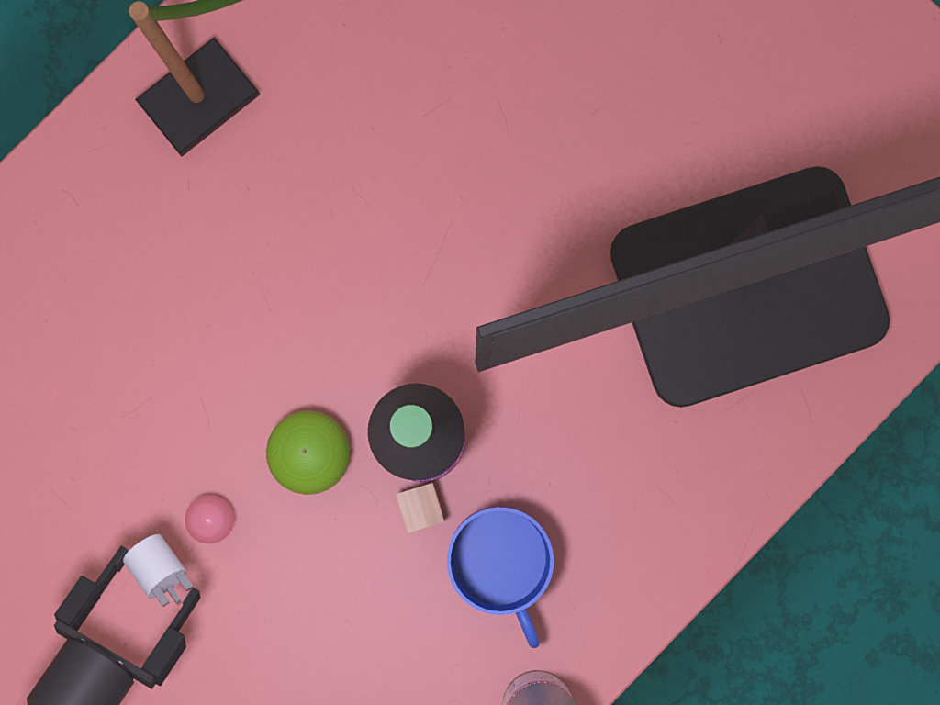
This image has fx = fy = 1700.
How far is the plug near (156, 569) from where the picture was taken?
(a) 4 feet
(b) 2 feet
-> (a) 4 feet
How far is the block near (420, 508) from where the picture was taken?
(a) 8 feet
(b) 5 feet
-> (b) 5 feet
How far is the ball near (209, 519) from where the picture was taken?
(a) 7 feet
(b) 5 feet
(c) 10 feet
-> (b) 5 feet
How far is the surface at (925, 295) from where the picture was taken?
(a) 3 feet
(b) 9 feet
(c) 5 feet
-> (c) 5 feet
How far is the mug near (501, 564) from where the picture was taken?
(a) 13 feet
(b) 8 feet
(c) 5 feet
(d) 3 feet
-> (c) 5 feet
How far is the surface at (837, 211) from where the picture was taken?
(a) 5 feet
(b) 4 feet
-> (b) 4 feet
what is distance between the surface at (195, 513) and the mug near (501, 564)
No need to be exact.
-> 1 foot
